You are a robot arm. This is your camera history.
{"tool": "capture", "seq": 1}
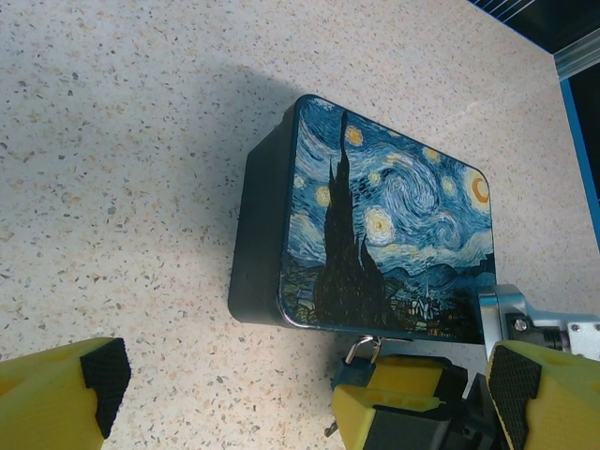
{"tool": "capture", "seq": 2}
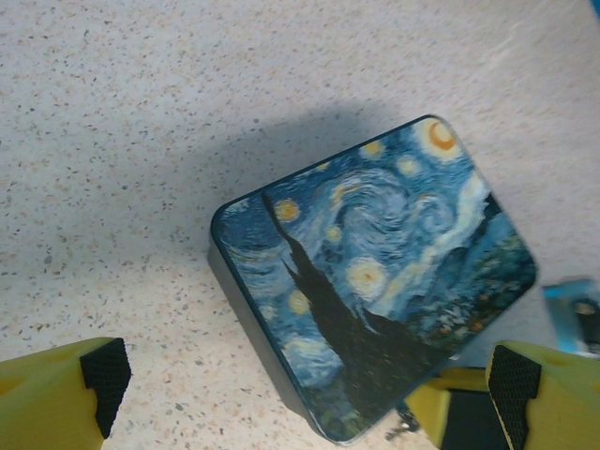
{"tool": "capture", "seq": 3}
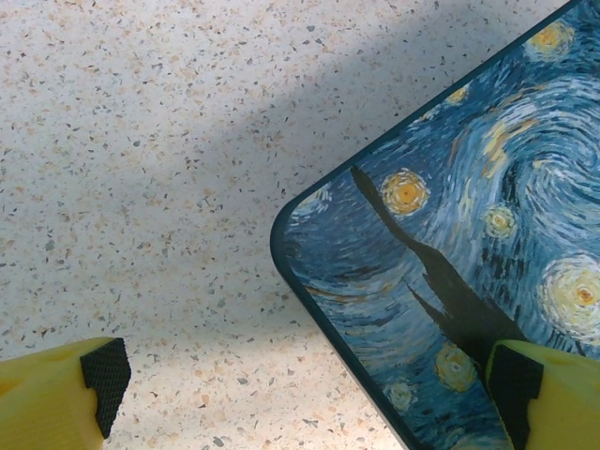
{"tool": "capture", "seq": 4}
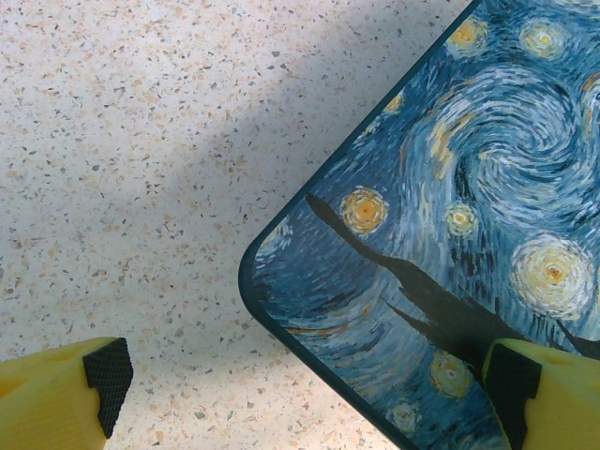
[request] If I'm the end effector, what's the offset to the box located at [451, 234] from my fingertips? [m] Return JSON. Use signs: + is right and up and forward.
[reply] {"right_m": 0.040, "up_m": 0.025, "forward_m": 0.021}
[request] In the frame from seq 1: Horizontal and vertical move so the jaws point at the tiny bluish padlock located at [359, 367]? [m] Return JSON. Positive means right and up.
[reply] {"right_m": 0.038, "up_m": -0.132}
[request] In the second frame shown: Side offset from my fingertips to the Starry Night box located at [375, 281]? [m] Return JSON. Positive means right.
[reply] {"right_m": 0.037}
